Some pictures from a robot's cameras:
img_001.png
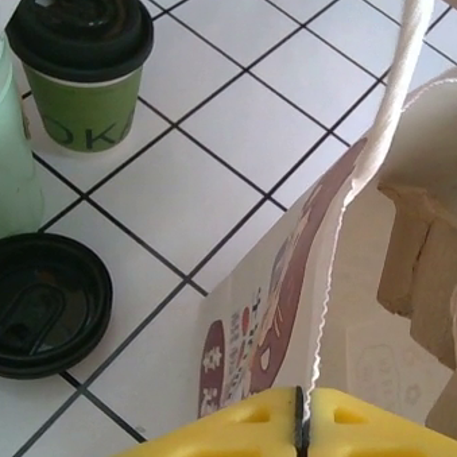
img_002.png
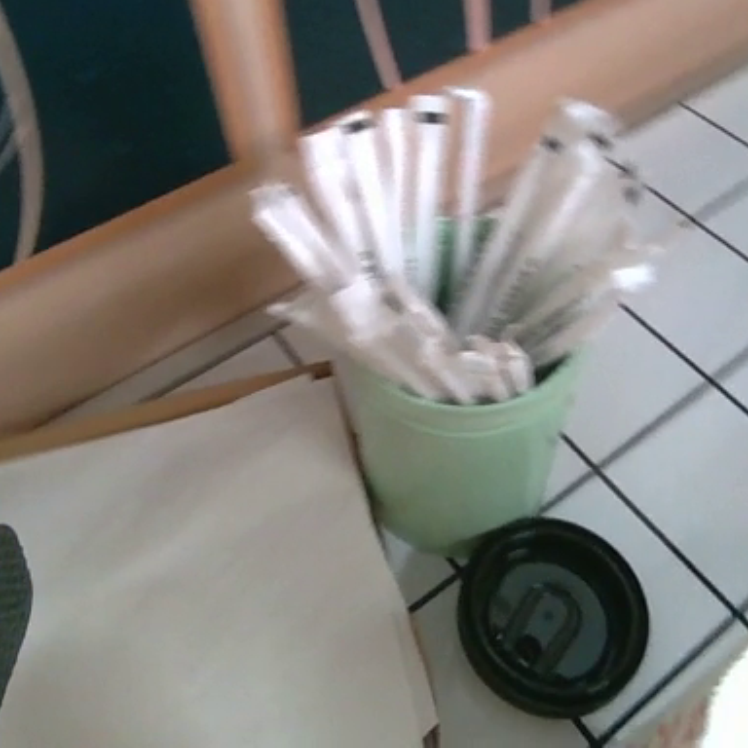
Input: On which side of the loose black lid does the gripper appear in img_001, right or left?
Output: right
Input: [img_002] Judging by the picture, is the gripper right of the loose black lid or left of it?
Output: left
